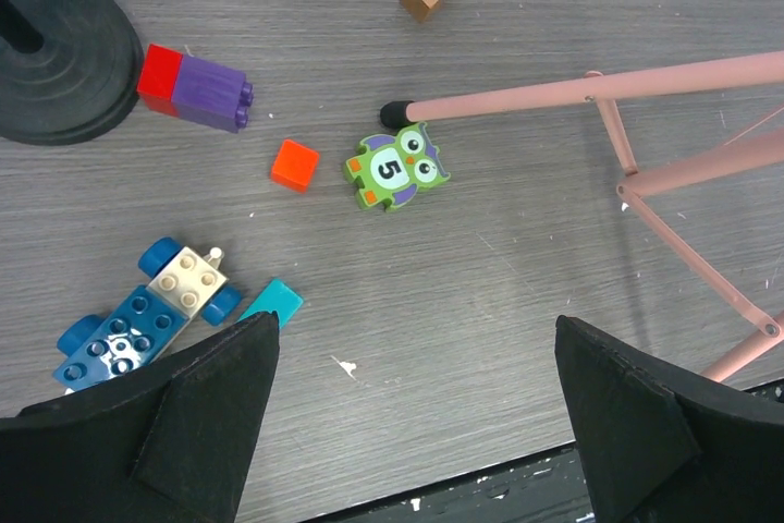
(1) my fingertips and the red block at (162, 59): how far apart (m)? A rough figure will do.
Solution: The gap is 0.25 metres.
